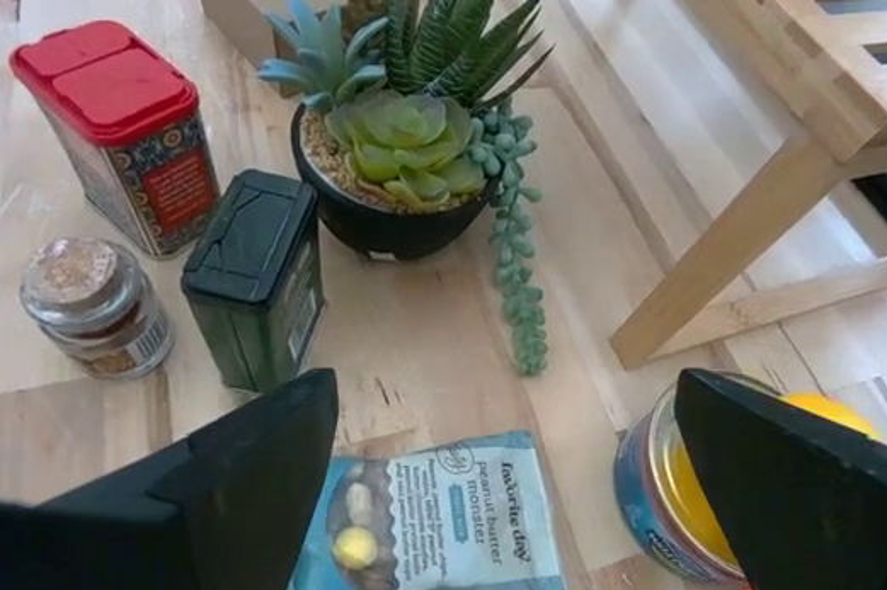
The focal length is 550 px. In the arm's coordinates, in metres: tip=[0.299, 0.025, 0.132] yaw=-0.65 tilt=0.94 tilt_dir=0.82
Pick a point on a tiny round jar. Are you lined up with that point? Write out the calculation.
Tiny round jar: pixel (91, 300)
Where the gripper would land if it went straight down: (444, 526)
Gap right in the image ≈ -0.135 m
Gap up in the image ≈ 0.066 m
Image right, in the arm's axes = (cos(yaw), sin(yaw)) = (cos(-0.65), sin(-0.65)) = (0.796, -0.605)
Image up, in the arm's axes = (-sin(yaw), cos(yaw)) = (0.605, 0.796)
Move = gap right × image right + gap up × image up = -0.135 × (0.796, -0.605) + 0.066 × (0.605, 0.796) = (-0.068, 0.134) m
Goal = tip + move = (0.299, 0.025) + (-0.068, 0.134) = (0.231, 0.159) m
Distance to move = √((-0.068)² + 0.134²) = 0.150 m
Lined up (within 0.02 m)? 0.150 ≥ 0.02, so no
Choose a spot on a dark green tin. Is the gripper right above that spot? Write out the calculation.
Dark green tin: pixel (252, 281)
Where the gripper would land if it went straight down: (444, 526)
Gap right in the image ≈ -0.073 m
Gap up in the image ≈ 0.064 m
Image right, in the arm's axes = (cos(yaw), sin(yaw)) = (cos(-0.65), sin(-0.65)) = (0.796, -0.605)
Image up, in the arm's axes = (-sin(yaw), cos(yaw)) = (0.605, 0.796)
Move = gap right × image right + gap up × image up = -0.073 × (0.796, -0.605) + 0.064 × (0.605, 0.796) = (-0.019, 0.095) m
Goal = tip + move = (0.299, 0.025) + (-0.019, 0.095) = (0.280, 0.120) m
Distance to move = √((-0.019)² + 0.095²) = 0.097 m
Lined up (within 0.02 m)? 0.097 ≥ 0.02, so no
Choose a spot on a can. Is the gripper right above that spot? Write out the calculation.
Can: pixel (113, 94)
Where the gripper would land if it went straight down: (444, 526)
Gap right in the image ≈ -0.142 m
Gap up in the image ≈ 0.143 m
Image right, in the arm's axes = (cos(yaw), sin(yaw)) = (cos(-0.65), sin(-0.65)) = (0.796, -0.605)
Image up, in the arm's axes = (-sin(yaw), cos(yaw)) = (0.605, 0.796)
Move = gap right × image right + gap up × image up = -0.142 × (0.796, -0.605) + 0.143 × (0.605, 0.796) = (-0.027, 0.200) m
Goal = tip + move = (0.299, 0.025) + (-0.027, 0.200) = (0.272, 0.225) m
Distance to move = √((-0.027)² + 0.200²) = 0.202 m
Lined up (within 0.02 m)? 0.202 ≥ 0.02, so no
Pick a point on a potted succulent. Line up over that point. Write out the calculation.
Potted succulent: pixel (407, 135)
Where the gripper would land if it went straight down: (444, 526)
Gap right in the image ≈ -0.026 m
Gap up in the image ≈ 0.148 m
Image right, in the arm's axes = (cos(yaw), sin(yaw)) = (cos(-0.65), sin(-0.65)) = (0.796, -0.605)
Image up, in the arm's axes = (-sin(yaw), cos(yaw)) = (0.605, 0.796)
Move = gap right × image right + gap up × image up = -0.026 × (0.796, -0.605) + 0.148 × (0.605, 0.796) = (0.069, 0.134) m
Goal = tip + move = (0.299, 0.025) + (0.069, 0.134) = (0.368, 0.159) m
Distance to move = √(0.069² + 0.134²) = 0.151 m
Already lined up (within 0.02 m)? 0.151 ≥ 0.02, so no
